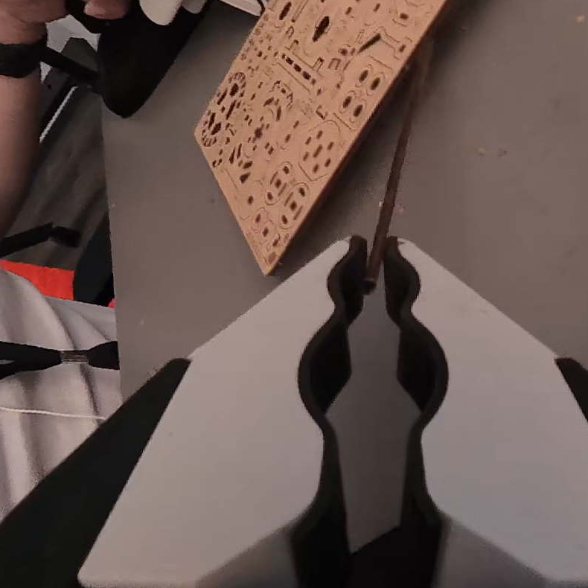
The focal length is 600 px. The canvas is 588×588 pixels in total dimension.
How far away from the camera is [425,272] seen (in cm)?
11.5

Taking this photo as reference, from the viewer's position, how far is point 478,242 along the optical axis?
18.4 centimetres

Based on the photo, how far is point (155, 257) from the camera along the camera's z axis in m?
0.362

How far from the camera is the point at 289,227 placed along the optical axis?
0.828 feet

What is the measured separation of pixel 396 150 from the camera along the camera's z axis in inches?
8.90

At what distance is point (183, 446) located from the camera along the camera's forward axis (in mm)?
83
